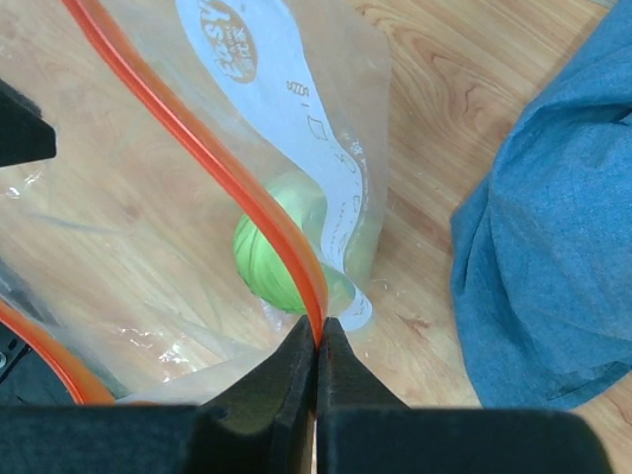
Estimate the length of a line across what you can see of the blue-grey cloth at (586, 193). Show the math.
Real span ≈ 23.7 cm
Endpoints: (586, 43), (586, 400)
Apparent span = 400 − 43 = 357 px
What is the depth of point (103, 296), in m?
0.40
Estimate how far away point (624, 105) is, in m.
0.25
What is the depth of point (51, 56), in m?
0.43
